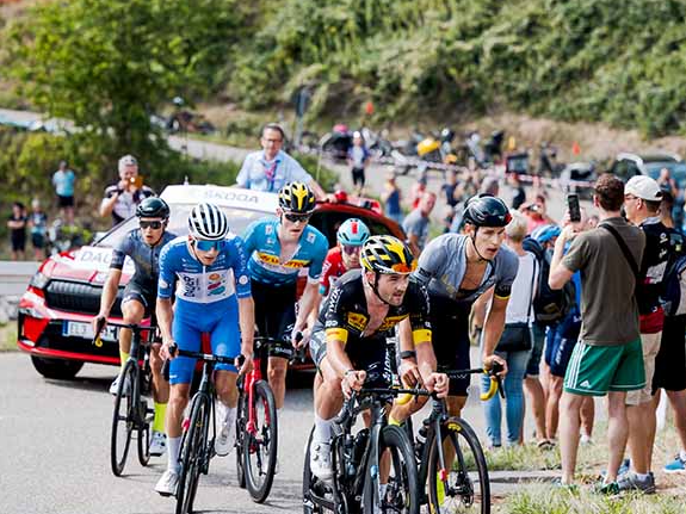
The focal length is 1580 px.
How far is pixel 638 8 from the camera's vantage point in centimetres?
4911

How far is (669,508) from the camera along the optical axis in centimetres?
980

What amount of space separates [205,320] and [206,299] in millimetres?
143

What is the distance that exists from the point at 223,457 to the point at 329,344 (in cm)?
413

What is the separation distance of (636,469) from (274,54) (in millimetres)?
44186

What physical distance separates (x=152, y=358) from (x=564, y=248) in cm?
316

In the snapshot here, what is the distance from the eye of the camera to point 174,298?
11290 mm

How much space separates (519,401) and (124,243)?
11.4 feet

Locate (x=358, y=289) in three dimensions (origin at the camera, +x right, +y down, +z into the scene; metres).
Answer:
(0.09, 0.19, 9.18)

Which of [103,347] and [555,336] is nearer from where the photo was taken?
[555,336]

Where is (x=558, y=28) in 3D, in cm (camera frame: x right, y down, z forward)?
(692, -734, 5045)

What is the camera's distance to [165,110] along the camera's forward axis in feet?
162

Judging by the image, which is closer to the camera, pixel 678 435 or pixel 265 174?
pixel 678 435

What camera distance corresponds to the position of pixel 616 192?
10.3 metres

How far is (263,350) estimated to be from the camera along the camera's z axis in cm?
1199

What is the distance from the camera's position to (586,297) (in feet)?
34.1

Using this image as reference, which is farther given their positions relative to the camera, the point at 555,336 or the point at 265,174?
the point at 265,174

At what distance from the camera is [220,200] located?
1648 centimetres

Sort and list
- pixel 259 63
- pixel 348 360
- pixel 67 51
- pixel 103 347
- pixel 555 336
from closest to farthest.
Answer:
pixel 348 360, pixel 555 336, pixel 103 347, pixel 67 51, pixel 259 63

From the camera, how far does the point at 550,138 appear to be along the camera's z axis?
47231mm

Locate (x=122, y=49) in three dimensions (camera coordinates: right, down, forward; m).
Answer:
(-6.07, -5.72, 43.90)

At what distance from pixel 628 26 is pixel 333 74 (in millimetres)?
9655

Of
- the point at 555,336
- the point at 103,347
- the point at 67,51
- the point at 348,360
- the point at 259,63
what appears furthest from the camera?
the point at 259,63
